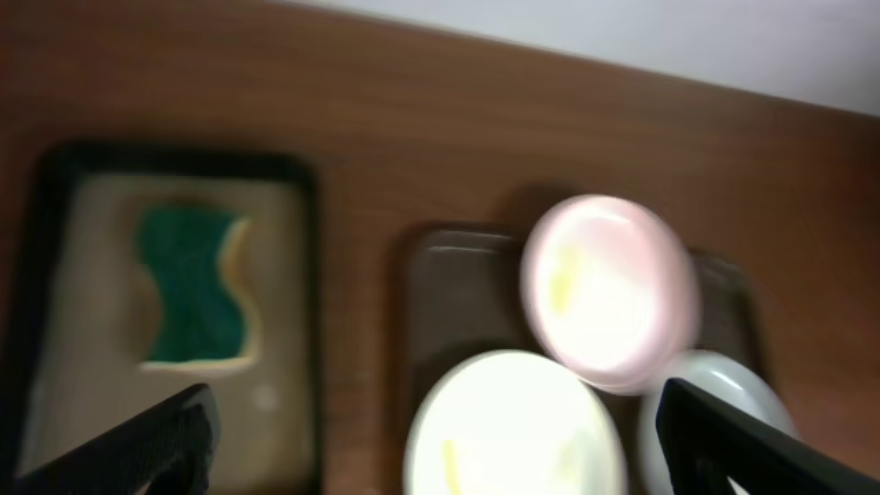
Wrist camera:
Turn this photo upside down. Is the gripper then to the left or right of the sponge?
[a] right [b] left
[b]
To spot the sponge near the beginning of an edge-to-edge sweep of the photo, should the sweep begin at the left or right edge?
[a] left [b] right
[a]
